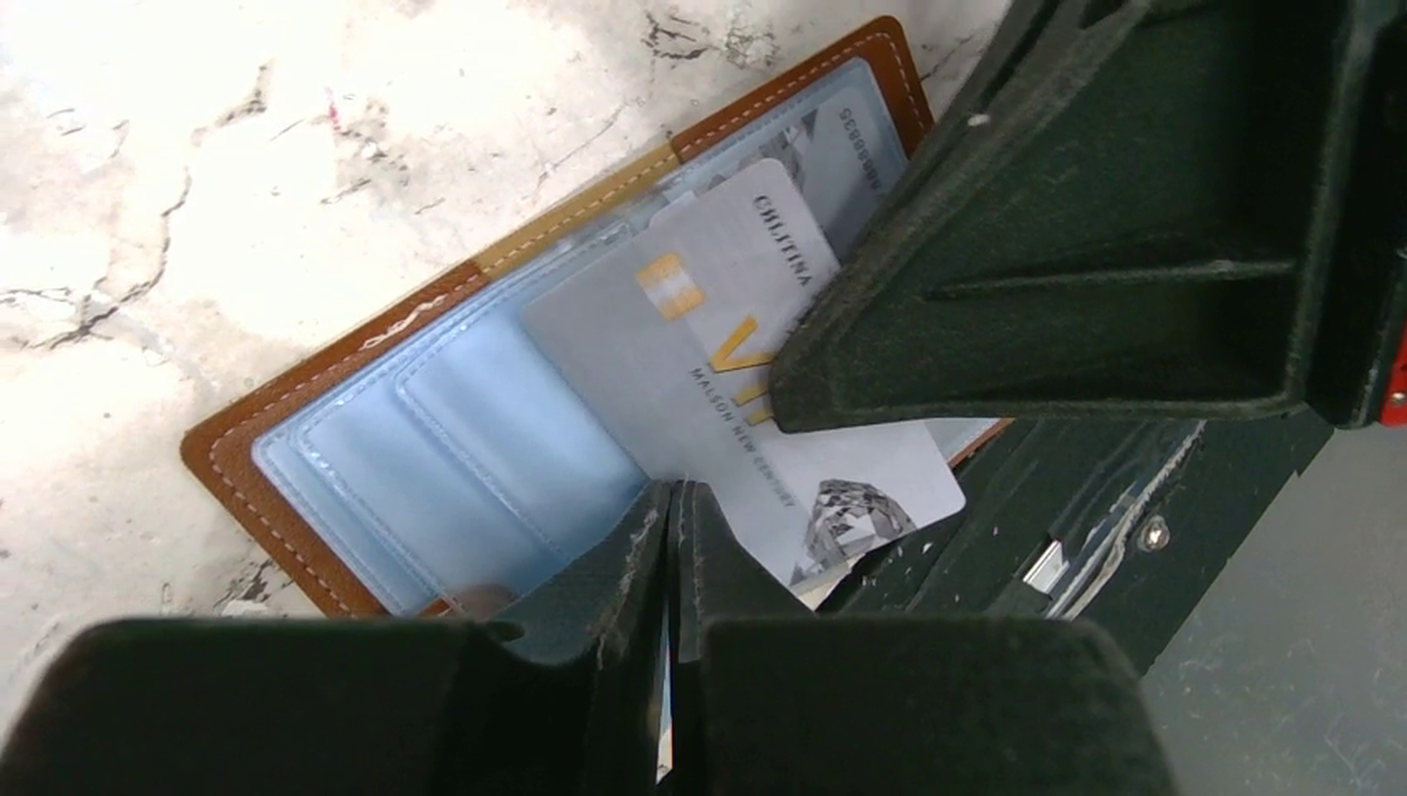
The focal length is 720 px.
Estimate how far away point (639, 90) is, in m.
0.139
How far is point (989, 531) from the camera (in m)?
0.205
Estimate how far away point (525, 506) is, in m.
0.136
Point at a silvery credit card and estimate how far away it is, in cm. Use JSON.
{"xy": [661, 327], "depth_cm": 13.8}
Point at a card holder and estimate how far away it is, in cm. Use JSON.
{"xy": [417, 468], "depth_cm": 12.8}
